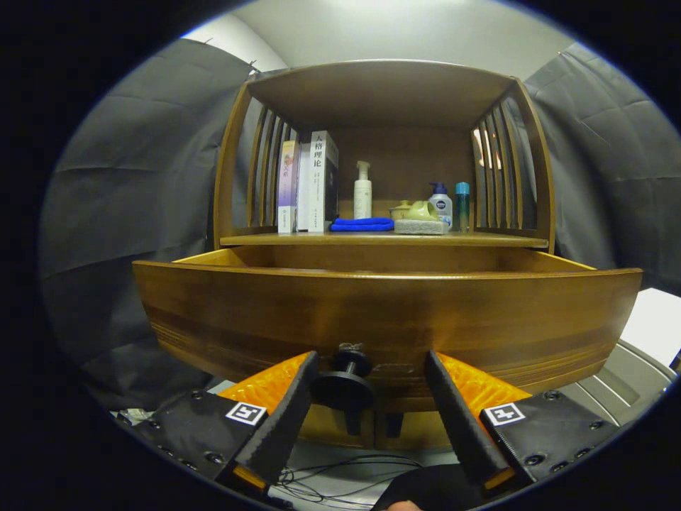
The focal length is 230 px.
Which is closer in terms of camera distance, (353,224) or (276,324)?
(276,324)

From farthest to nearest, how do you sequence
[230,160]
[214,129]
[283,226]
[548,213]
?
[214,129], [283,226], [230,160], [548,213]

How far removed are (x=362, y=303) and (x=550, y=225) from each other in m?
0.316

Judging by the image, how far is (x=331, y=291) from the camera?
0.141m

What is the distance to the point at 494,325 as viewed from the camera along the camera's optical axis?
0.397ft

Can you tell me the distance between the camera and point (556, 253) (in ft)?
2.278

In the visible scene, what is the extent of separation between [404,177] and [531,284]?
0.575m

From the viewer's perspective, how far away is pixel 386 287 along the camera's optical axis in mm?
133

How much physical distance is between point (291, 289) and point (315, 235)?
19.1 cm

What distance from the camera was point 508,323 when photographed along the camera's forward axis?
118 millimetres

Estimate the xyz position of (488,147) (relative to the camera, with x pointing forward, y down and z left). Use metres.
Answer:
(0.439, -0.323, -0.356)

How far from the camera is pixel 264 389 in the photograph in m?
0.095

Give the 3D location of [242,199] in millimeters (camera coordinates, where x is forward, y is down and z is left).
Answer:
(940, -284, 439)

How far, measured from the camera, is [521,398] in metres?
0.060

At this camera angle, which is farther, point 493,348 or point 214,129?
point 214,129

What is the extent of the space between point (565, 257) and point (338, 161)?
102.0 cm

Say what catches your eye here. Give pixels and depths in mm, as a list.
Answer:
- folded blue cloth (362, 224): 491 mm
- countertop stand upright books (309, 181): 478 mm
- green pot (416, 210): 322 mm
- white pump bottle (362, 189): 538 mm
- dark round knob (345, 387): 114 mm
- wooden drawer (387, 319): 136 mm

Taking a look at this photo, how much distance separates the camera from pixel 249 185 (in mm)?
436
